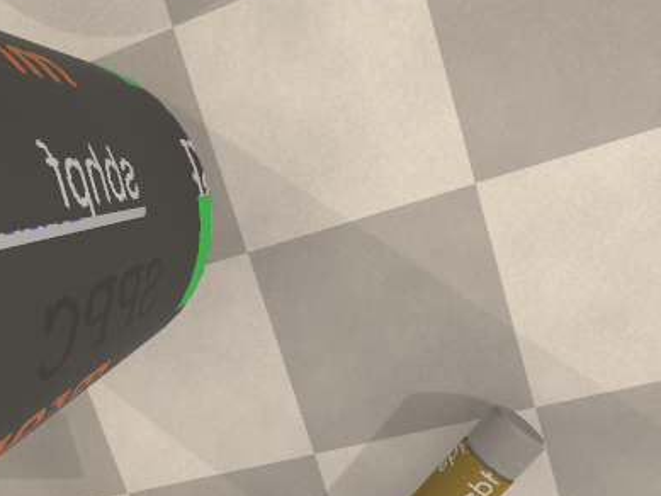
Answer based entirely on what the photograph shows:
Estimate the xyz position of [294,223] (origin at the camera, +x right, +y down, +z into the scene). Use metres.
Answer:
(-0.008, -0.005, 0.120)

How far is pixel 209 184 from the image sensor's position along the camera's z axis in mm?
121

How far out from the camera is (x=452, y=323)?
121 mm

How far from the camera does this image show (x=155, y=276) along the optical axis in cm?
8.8

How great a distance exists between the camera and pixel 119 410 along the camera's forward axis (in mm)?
131

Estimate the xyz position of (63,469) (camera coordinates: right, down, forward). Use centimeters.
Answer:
(-7.0, 5.8, 13.5)

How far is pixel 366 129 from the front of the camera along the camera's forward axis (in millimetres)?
116

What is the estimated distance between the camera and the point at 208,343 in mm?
126

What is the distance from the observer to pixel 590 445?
0.12 m

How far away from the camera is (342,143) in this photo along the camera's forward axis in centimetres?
11.7

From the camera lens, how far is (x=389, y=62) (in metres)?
0.11

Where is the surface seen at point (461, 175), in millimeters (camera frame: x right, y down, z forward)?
(27, -15, 116)
